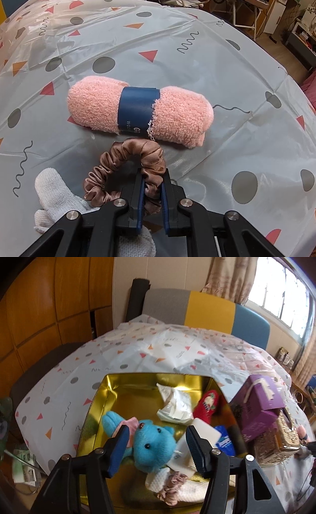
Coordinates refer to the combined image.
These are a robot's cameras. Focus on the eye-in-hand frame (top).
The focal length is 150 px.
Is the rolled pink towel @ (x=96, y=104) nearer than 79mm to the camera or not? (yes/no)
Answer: No.
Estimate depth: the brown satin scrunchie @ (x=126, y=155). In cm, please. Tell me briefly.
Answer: The depth of the brown satin scrunchie @ (x=126, y=155) is 11.0cm.
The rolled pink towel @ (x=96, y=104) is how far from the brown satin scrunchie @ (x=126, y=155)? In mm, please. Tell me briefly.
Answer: Straight-line distance, the brown satin scrunchie @ (x=126, y=155) to the rolled pink towel @ (x=96, y=104): 46mm.
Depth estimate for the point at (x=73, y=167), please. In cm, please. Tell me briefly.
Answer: Measured from the camera, the point at (x=73, y=167) is 12.6cm away.
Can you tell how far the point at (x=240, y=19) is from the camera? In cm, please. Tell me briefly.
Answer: In this image, the depth of the point at (x=240, y=19) is roughly 114.8cm.
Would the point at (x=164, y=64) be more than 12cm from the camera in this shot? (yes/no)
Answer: Yes.
